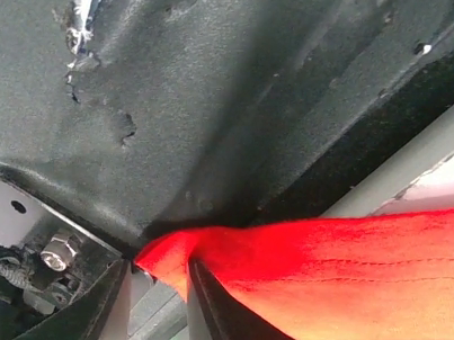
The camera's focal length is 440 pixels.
the red fabric at x=418, y=277 L-R distance from jaws: Right: 2 inches.
